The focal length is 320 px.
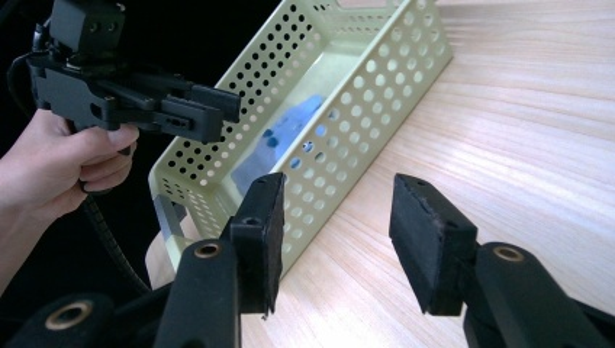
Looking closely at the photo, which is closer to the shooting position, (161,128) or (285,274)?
(161,128)

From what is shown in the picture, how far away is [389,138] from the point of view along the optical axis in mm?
275

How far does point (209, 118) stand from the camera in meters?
0.208

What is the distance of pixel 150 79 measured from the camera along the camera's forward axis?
25.0 cm

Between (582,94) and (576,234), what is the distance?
92 mm

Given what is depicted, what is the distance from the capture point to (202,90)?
10.03 inches

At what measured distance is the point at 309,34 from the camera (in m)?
0.402

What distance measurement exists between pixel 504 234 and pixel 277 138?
22.7cm

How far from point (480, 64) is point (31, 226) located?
38.5 centimetres

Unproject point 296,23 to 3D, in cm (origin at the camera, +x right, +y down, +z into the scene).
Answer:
(-1.2, -18.7, 38.8)

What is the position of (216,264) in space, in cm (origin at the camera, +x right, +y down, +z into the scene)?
(-1.8, 1.8, 6.4)

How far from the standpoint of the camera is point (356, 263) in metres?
0.240

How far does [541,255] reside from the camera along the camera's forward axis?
0.560 feet

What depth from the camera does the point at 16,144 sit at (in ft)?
0.759

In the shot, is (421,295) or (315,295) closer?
(421,295)

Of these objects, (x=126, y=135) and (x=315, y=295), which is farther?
(x=315, y=295)

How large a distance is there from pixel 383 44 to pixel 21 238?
1.048 feet

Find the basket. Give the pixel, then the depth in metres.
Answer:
(363, 93), 0.236 metres
